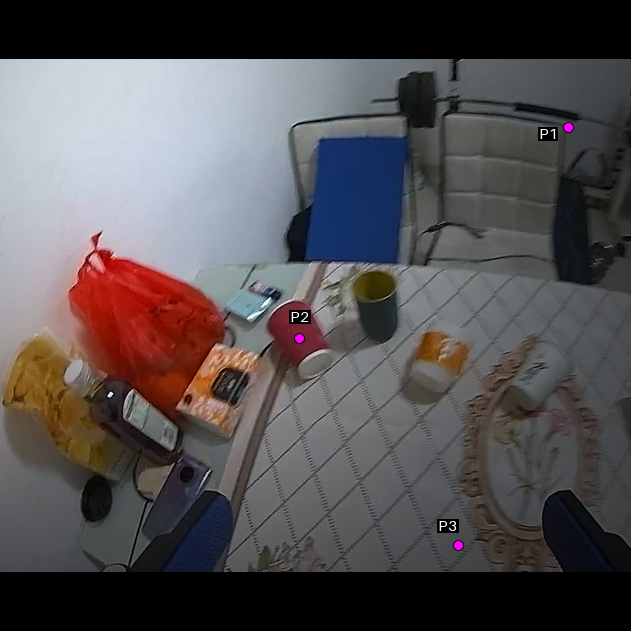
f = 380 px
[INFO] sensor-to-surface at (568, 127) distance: 1595 mm.
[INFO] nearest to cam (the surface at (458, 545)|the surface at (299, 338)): The surface at (458, 545).
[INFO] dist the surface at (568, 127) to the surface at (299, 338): 2071 mm.
